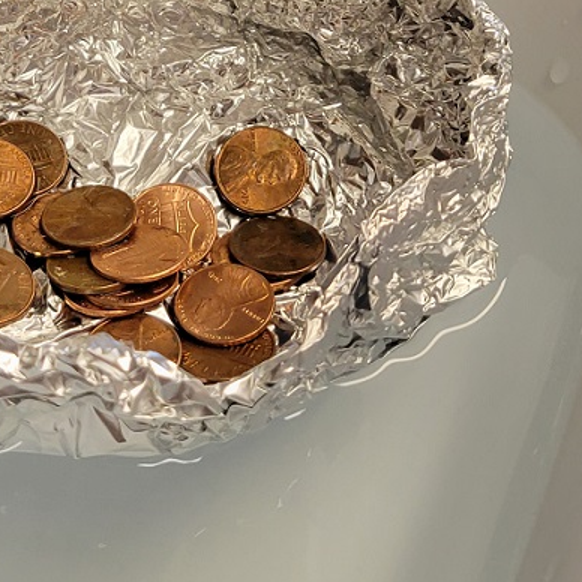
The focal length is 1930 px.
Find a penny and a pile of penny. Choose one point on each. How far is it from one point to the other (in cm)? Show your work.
Penny: at (122, 300), depth ≈ 37.4 cm
Pile of penny: at (135, 246), depth ≈ 38.2 cm
Difference in the image plane ≈ 1.0 cm
Depth difference = 38.2 − 37.4 = 0.8 cm
Total distance = √(difference in the image plane² + depth difference²) = √(1.0² + 0.8²) = 1.3 cm
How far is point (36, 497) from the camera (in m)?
0.349
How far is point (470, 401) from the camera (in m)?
0.363
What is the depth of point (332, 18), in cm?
40.6
